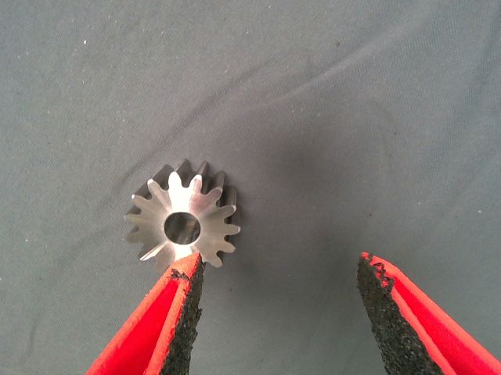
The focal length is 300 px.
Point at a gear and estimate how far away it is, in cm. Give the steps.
Position in the image: (180, 220)
Opposite edges: (126, 220), (234, 211)
Span in the image = sqrt((234 - 126)^2 + (220 - 211)^2) = 108 px
Physical span ≈ 4.6 cm
Distance from the camera = focal length * physical span / span in the image = 300 * 4.6 / 108 = 12.8 cm
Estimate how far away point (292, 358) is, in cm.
19.1
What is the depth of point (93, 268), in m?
0.166
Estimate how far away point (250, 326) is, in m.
0.183
